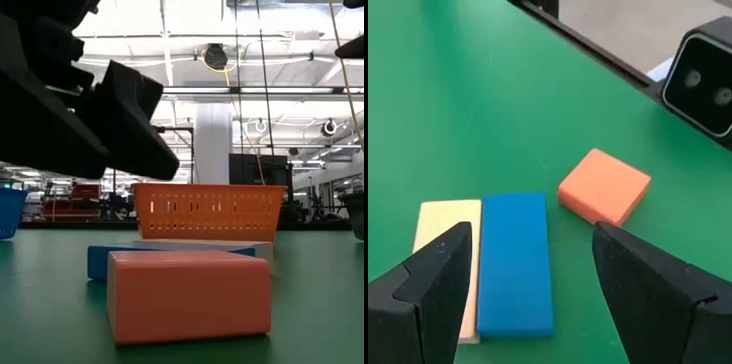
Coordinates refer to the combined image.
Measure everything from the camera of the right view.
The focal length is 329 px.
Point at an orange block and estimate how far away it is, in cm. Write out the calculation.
Location: (605, 186)
Opposite edges: (572, 169), (633, 207)
Span in pixels = sqrt((633 - 572)^2 + (207 - 169)^2) = 72 px
Actual span ≈ 3.2 cm
Distance from the camera = focal length * actual span / span in pixels = 329 * 3.2 / 72 = 14.6 cm
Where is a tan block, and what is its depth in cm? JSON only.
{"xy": [446, 216], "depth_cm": 14.7}
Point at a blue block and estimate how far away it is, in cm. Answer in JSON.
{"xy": [515, 260], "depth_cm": 13.2}
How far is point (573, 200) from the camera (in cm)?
15.0
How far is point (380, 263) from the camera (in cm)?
15.7
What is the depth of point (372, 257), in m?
0.159
